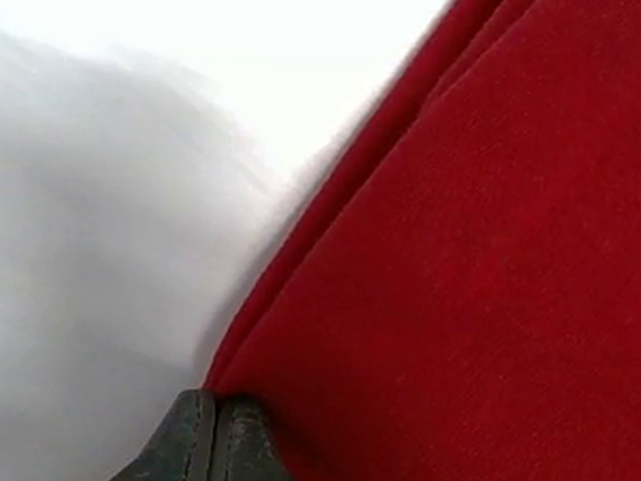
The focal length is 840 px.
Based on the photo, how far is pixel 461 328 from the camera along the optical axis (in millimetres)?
142

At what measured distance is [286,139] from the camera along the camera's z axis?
14.6 centimetres

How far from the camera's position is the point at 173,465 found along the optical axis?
0.338ft

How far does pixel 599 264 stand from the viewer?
145mm

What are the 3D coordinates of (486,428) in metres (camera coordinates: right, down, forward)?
(0.028, 0.033, 0.145)

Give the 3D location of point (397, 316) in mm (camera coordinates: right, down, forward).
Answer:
(13, 13, 141)

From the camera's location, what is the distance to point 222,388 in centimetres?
14.0

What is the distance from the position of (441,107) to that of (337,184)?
2.1 centimetres

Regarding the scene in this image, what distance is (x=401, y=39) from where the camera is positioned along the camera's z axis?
146mm

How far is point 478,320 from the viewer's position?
0.467ft

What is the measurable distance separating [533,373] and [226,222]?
59mm

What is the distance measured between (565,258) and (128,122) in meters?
0.077

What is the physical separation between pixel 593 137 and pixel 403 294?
4.0 cm

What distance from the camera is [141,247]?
0.144 m

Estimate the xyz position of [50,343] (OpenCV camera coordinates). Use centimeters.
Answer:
(-4.8, 1.8, 14.4)

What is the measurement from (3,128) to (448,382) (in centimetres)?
8.6

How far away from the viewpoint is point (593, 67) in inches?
5.61
